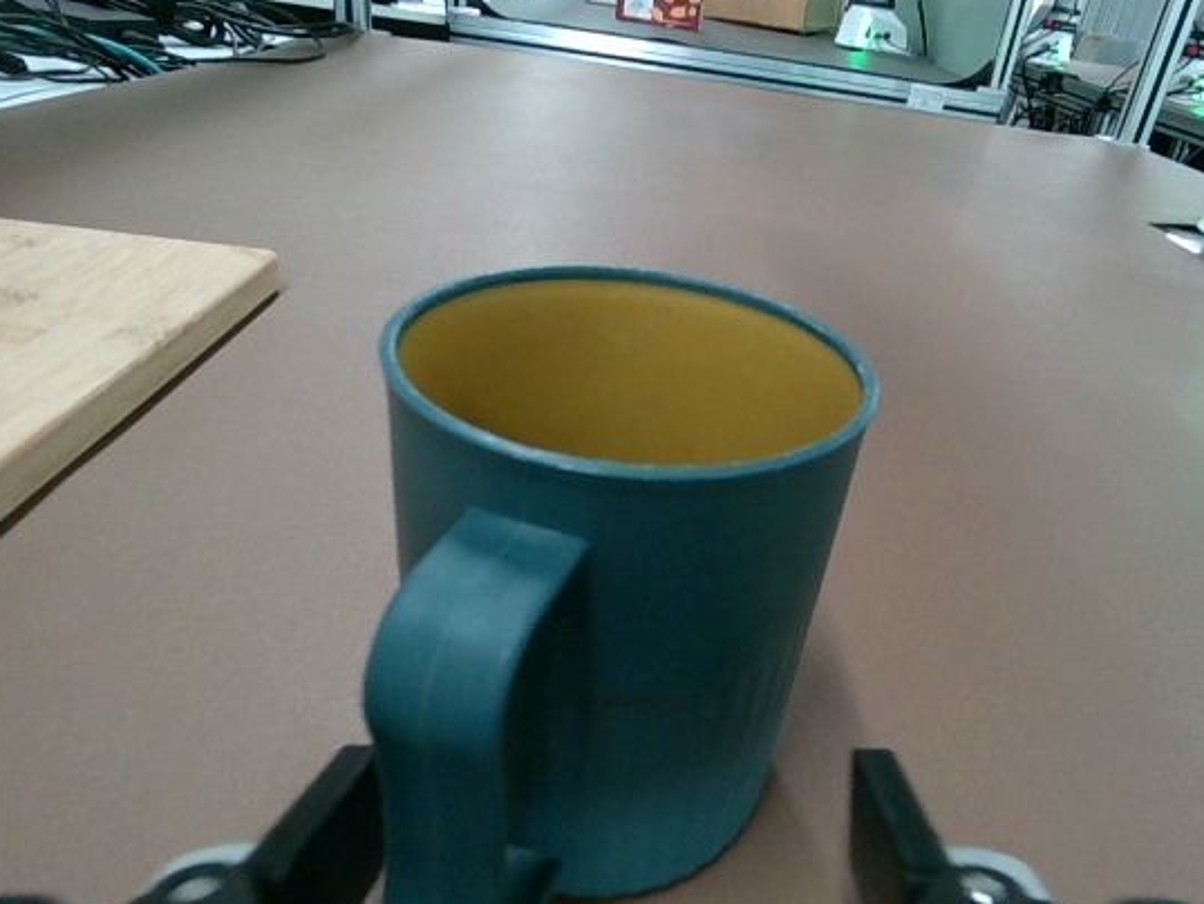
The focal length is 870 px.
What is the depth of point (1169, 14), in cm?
131.2
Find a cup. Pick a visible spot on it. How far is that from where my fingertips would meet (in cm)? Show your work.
Where the fingertips would meet: pixel (621, 768), depth ≈ 16.4 cm
Cup: pixel (627, 444), depth ≈ 18.7 cm
Ahead = object depth − fingertip depth = 18.7 − 16.4 = 2.3 cm
Right of the fingertips ≈ 0.0 cm
Down from the fingertips ≈ -6.2 cm
Straight-line distance = √(ahead² + right² + down²) = √(2.3² + 0.0² + (-6.2)²) = 6.6 cm
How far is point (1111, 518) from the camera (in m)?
0.310
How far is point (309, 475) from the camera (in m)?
0.266
